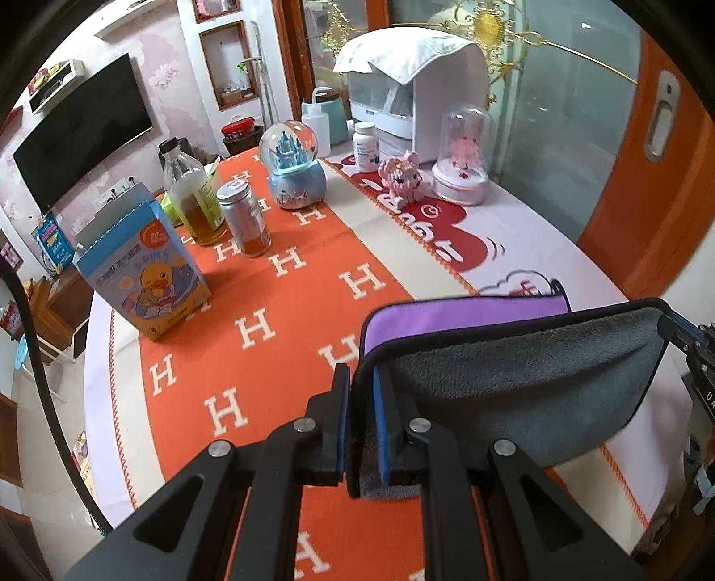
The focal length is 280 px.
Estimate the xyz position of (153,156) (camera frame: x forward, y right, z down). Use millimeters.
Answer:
(1309, -1401, -1015)

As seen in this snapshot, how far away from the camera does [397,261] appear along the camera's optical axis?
1.207 ft

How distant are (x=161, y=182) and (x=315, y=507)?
84.49 inches

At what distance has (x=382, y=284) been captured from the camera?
347 mm

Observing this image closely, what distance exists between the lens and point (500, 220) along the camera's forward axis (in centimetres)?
41.0

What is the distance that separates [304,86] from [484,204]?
1225mm

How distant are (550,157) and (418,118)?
333 millimetres

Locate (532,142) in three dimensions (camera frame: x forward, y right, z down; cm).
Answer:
(47.4, 42.1, -38.3)

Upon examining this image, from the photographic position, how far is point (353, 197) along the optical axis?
0.462m

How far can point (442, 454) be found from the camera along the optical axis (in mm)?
63

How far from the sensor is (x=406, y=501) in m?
0.202

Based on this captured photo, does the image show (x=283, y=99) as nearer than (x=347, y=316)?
No

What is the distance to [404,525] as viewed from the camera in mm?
187

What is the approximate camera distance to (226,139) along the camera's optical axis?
129.7 cm

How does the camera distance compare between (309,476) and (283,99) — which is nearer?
(309,476)

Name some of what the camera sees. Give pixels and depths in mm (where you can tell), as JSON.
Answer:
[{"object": "towel", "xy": [514, 389]}, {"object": "table", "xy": [527, 250], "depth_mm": 367}]

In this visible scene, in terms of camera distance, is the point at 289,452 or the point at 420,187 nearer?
the point at 289,452

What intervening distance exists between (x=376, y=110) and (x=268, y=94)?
140.5cm
